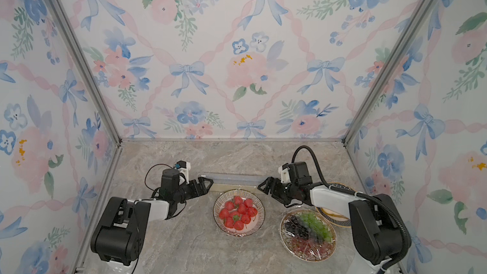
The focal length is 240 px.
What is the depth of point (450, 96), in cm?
71.3
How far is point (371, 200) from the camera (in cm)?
52.8
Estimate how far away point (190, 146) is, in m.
1.218
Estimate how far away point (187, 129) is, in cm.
122.2
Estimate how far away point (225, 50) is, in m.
0.923
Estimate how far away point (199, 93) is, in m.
1.065
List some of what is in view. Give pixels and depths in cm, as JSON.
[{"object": "patterned fruit plate", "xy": [288, 246], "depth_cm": 86.3}, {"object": "red grapes", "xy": [309, 248], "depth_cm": 84.1}, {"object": "green grapes", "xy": [311, 220], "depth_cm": 91.5}]
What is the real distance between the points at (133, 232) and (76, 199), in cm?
56.1
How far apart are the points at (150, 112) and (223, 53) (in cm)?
44.3
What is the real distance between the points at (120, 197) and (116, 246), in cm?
57.9
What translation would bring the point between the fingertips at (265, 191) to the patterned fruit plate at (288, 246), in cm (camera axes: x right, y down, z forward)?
5.7, 18.5, -12.6
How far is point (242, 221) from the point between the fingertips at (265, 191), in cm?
16.5
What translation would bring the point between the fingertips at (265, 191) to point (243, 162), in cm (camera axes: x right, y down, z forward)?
-7.3, -11.8, 16.0
